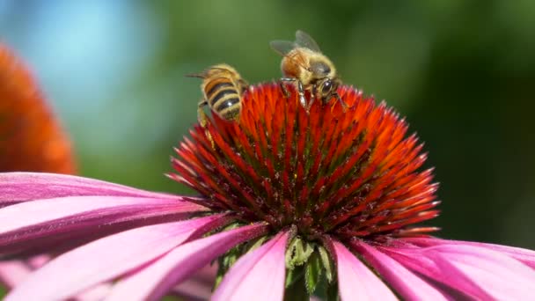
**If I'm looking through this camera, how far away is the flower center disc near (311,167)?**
16.3 centimetres

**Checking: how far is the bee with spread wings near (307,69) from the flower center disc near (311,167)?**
1.9 centimetres

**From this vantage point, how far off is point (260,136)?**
16.5 centimetres

